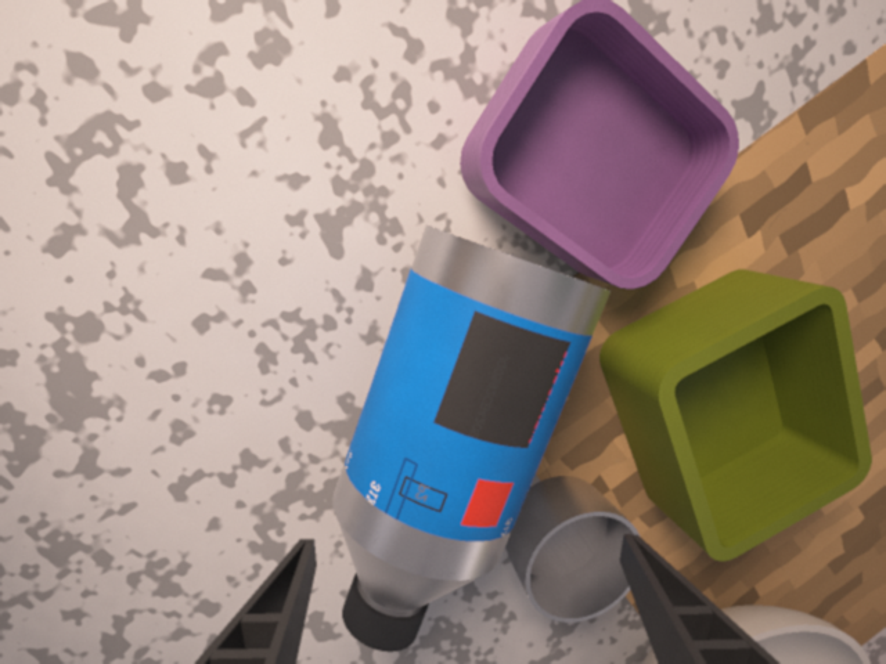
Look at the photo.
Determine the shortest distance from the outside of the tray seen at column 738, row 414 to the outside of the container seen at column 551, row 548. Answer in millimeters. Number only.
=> 20
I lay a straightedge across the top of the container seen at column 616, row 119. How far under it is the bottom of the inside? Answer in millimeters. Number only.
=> 22
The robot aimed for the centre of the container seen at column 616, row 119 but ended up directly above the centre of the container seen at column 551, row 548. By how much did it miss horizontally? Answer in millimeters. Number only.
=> 163
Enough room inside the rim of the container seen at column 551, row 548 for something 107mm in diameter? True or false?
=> False.
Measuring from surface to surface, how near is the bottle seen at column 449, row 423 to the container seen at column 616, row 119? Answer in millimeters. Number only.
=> 5
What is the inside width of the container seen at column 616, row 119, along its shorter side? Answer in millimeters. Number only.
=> 64
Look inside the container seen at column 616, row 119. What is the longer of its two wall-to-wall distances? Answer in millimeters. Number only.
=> 76
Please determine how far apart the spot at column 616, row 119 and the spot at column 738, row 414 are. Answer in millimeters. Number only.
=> 150
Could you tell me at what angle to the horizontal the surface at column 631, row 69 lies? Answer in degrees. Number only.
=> 88
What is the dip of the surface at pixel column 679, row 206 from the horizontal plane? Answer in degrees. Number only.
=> 90
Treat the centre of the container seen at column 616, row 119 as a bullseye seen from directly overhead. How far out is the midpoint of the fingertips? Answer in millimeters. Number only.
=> 117
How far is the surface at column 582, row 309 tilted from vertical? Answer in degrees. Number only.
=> 66
